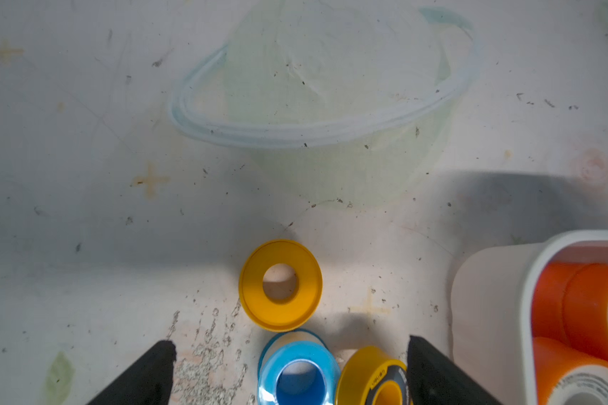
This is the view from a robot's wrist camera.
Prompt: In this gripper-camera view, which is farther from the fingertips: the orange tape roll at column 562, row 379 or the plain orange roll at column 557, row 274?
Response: The plain orange roll

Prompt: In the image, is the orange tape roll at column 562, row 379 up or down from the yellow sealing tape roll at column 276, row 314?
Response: Down

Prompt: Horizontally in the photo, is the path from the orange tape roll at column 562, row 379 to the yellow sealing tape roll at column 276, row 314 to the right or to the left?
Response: Left

